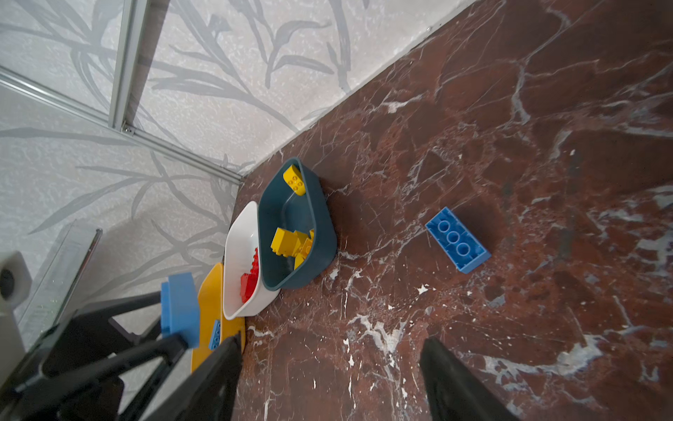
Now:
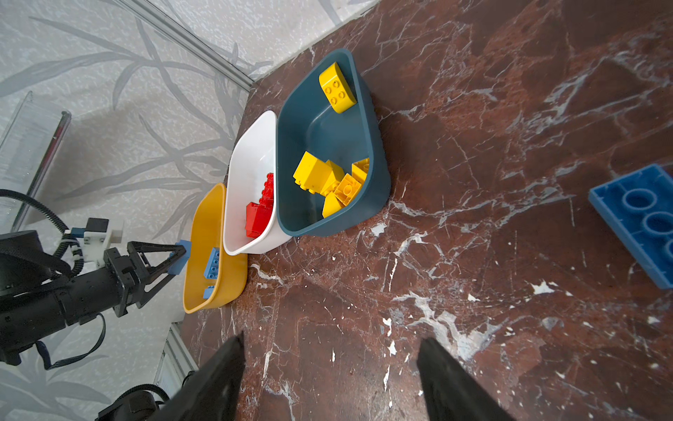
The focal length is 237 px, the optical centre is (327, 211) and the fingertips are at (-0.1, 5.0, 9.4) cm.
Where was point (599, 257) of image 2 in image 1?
[443, 262]
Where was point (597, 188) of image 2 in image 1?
[427, 223]
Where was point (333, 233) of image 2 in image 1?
[305, 284]
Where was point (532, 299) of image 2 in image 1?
[419, 297]
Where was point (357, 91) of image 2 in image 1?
[305, 183]
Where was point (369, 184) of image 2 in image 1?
[316, 242]
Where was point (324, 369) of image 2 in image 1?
[309, 398]
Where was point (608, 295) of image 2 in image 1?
[450, 284]
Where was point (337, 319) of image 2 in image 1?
[314, 352]
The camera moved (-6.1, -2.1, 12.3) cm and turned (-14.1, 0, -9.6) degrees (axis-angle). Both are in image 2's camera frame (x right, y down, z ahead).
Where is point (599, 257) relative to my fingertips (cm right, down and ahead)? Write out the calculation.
Match in image 1: (443, 262)
Lens distortion: small
Corrected for the turn = (443, 262) rotated by (14.1, 0, 9.6) degrees = (434, 221)
Disparity in x = 434 - 599 = -165 px
Pixels from centre = 434 - 327 = 107 px
Depth = (focal length · move right - pixels from centre · move ahead) / disparity = (237 · (-6.1) - 107 · 12.3) / (-165) = (-1445.7 - 1316.1) / (-165) = -2761.8 / (-165) = 16.7 cm
Right of the camera ≈ 19.2 cm
Down from the camera ≈ 3.0 cm
From the fingertips = (right, down, depth) - fingertips = (19.2, 3.0, 16.7) - (-0.1, 5.0, 9.4) = (19.3, -2.0, 7.3) cm
Is that point where the fingertips would close? no
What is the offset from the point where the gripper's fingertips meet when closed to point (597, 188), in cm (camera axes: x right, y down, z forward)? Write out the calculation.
Match in image 1: (427, 223)
Lens distortion: small
Corrected for the turn = (427, 223) rotated by (14.1, 0, 9.6) degrees = (429, 181)
Disparity in x = 429 - 597 = -168 px
Pixels from centre = 429 - 327 = 102 px
Depth = (focal length · move right - pixels from centre · move ahead) / disparity = (237 · (-6.1) - 102 · 12.3) / (-168) = (-1445.7 - 1254.6) / (-168) = -2700.3 / (-168) = 16.1 cm
Right of the camera = (x - centre x) · depth / focal length = (597 - 327) · 16.1 / 237 = 18.3 cm
Down from the camera = (y - centre y) · depth / focal length = (188 - 211) · 16.1 / 237 = -1.6 cm
From the fingertips = (right, down, depth) - fingertips = (18.3, -1.6, 16.1) - (-0.1, 5.0, 9.4) = (18.4, -6.6, 6.7) cm
Is that point where the fingertips would close? no
